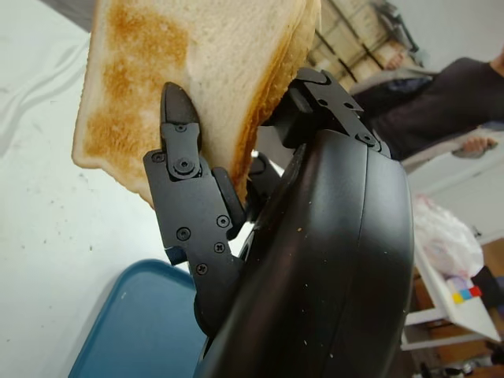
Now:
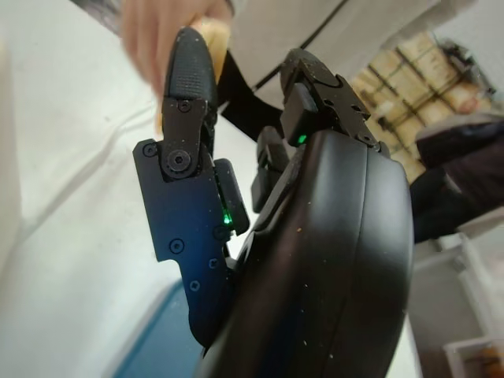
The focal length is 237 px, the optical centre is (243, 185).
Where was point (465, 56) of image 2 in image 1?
[394, 14]
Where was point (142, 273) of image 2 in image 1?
[81, 270]
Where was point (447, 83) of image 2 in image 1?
[377, 41]
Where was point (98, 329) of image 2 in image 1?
[38, 338]
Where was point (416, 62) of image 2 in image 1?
[351, 19]
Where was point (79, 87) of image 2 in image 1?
out of view
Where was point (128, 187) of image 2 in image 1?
[46, 174]
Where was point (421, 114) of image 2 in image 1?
[354, 72]
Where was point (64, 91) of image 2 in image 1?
out of view
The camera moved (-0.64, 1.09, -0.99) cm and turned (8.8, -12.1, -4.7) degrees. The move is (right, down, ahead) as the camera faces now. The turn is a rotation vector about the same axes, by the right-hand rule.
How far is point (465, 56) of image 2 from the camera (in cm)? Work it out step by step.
In image 1: (394, 14)
Lens distortion: too large to triangulate
Estimated depth: about 253.9 cm
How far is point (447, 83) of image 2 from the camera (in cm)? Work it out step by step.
In image 1: (377, 41)
Lens distortion: small
With the camera's turn undone = (377, 41) rotated by (-8.8, 12.1, 4.7) degrees = (450, 83)
Disparity in x = 450 - 447 = 3 px, too small to triangulate
Estimated depth: about 270.3 cm
